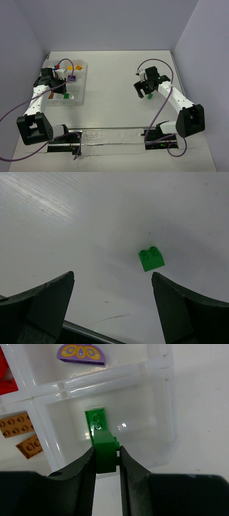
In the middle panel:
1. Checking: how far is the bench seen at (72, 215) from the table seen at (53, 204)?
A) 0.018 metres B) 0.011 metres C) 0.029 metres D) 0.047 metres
C) 0.029 metres
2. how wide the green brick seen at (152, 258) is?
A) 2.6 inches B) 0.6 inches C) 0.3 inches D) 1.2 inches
D) 1.2 inches
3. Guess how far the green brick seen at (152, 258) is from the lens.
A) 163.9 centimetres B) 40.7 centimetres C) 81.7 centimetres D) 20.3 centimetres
D) 20.3 centimetres
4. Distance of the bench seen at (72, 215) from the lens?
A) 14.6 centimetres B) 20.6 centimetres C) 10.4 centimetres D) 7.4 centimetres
B) 20.6 centimetres
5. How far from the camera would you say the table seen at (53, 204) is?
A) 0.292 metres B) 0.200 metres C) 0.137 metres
B) 0.200 metres
